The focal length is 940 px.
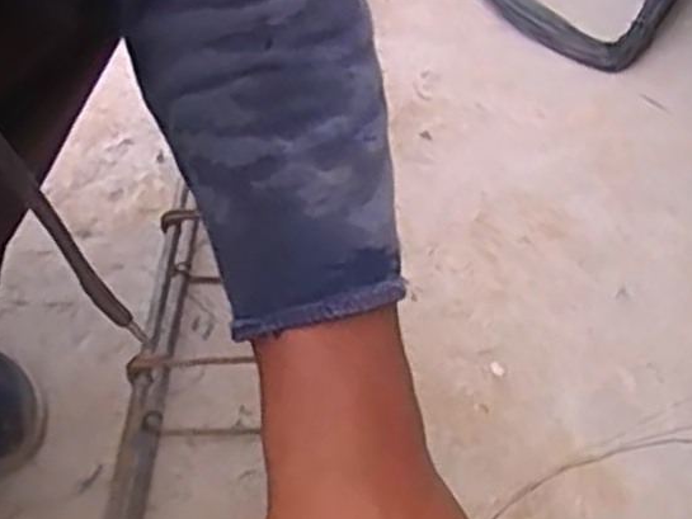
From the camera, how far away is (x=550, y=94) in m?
0.96

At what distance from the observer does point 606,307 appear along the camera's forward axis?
715 mm

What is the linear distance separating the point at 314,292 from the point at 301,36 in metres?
0.10

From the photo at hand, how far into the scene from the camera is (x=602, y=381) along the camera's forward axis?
2.133ft

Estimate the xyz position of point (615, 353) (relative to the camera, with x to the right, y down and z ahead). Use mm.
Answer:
(198, 69, 672)

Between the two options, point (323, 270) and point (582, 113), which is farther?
point (582, 113)

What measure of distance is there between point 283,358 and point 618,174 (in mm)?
582

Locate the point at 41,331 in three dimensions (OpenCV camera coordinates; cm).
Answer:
(-21.6, 5.2, 70.0)

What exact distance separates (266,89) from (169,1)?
0.166 feet

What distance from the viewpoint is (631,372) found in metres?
0.66

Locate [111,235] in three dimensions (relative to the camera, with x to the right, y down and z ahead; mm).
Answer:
(-187, -19, 779)

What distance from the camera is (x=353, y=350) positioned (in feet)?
1.13

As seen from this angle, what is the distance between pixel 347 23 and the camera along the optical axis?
1.187 ft

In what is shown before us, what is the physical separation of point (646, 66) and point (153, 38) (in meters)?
0.75

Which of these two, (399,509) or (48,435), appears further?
(48,435)

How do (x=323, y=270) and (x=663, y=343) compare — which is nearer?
(x=323, y=270)

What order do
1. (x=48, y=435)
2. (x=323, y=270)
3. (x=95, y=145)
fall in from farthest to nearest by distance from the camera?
(x=95, y=145), (x=48, y=435), (x=323, y=270)

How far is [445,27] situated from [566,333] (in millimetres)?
525

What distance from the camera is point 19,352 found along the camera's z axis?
683 millimetres

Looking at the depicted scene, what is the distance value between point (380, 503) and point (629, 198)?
0.55 m

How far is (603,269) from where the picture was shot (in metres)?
0.75

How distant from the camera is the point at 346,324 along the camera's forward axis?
0.34 meters

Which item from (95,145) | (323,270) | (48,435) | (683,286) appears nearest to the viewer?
(323,270)
